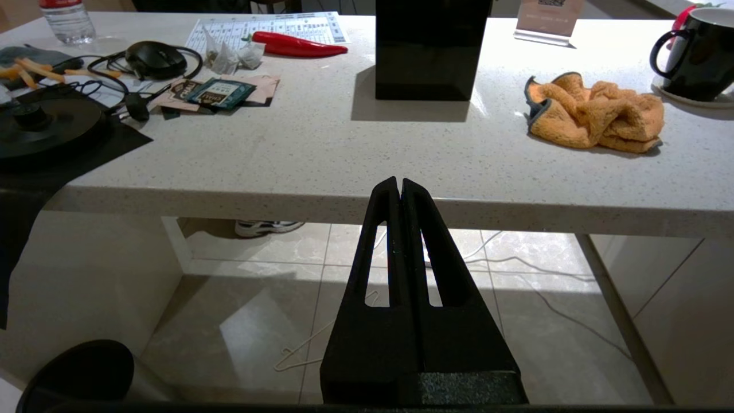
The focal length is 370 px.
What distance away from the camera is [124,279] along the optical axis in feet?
3.52

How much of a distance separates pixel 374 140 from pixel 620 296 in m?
1.15

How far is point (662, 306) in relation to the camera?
1.01 metres

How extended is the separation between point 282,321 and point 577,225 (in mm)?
1054

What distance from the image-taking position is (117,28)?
76.7cm

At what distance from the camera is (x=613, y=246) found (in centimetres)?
123.9

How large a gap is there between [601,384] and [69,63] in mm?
1461

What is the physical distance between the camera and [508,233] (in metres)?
1.53

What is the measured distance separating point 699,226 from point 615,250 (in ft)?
3.27

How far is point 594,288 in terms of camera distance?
132.3 centimetres

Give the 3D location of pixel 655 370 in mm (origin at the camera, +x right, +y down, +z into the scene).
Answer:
(805, 439, 1047)

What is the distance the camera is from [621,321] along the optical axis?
1.20 meters

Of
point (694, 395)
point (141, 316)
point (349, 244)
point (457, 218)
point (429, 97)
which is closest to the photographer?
point (457, 218)

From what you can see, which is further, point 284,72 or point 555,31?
point 555,31

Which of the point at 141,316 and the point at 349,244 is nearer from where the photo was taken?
the point at 141,316

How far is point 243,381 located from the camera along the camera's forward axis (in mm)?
1102

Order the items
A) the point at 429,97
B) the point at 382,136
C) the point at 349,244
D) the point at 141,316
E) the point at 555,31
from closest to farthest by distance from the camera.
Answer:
the point at 382,136, the point at 429,97, the point at 555,31, the point at 141,316, the point at 349,244

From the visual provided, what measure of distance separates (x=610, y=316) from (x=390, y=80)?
1.19 meters

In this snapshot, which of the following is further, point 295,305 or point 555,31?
point 295,305

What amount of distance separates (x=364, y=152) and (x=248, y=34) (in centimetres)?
45.9

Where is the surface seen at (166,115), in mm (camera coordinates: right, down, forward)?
(-262, -128, 486)

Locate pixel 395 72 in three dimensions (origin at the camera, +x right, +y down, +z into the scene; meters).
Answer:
(0.036, -0.185, 0.491)

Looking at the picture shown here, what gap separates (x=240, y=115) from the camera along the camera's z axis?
1.606 ft
